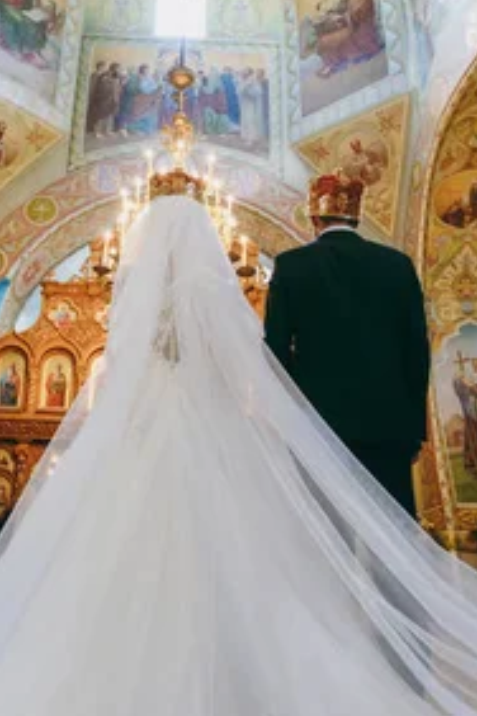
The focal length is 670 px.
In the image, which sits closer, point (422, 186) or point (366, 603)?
point (366, 603)

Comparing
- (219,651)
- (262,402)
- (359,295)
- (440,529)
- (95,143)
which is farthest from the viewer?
(95,143)

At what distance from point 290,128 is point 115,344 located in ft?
29.2

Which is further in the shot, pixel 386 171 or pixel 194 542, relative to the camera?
pixel 386 171

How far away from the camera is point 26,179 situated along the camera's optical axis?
9710mm

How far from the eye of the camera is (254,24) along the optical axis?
1113 centimetres

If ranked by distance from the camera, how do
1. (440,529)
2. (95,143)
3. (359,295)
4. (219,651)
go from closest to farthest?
1. (219,651)
2. (359,295)
3. (440,529)
4. (95,143)

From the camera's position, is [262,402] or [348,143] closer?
[262,402]

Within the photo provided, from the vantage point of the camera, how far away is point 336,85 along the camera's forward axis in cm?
996

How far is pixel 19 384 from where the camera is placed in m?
8.86

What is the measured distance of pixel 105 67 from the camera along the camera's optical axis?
413 inches

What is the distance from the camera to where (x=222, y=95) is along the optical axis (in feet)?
35.2

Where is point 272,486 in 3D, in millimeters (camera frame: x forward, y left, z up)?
(1828, -84, -337)

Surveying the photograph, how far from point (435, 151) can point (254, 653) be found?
315 inches

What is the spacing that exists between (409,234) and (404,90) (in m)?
1.94

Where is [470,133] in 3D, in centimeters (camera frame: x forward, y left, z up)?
(840, -281, 278)

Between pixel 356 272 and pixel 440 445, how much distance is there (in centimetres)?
664

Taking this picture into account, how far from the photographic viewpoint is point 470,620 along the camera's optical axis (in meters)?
1.64

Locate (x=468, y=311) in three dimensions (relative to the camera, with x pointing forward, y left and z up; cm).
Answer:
(918, -300, 65)

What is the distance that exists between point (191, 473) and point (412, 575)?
595 mm

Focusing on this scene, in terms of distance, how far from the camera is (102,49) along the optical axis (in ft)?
34.5

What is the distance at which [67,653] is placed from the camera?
152 centimetres

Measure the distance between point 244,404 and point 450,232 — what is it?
7.85 m
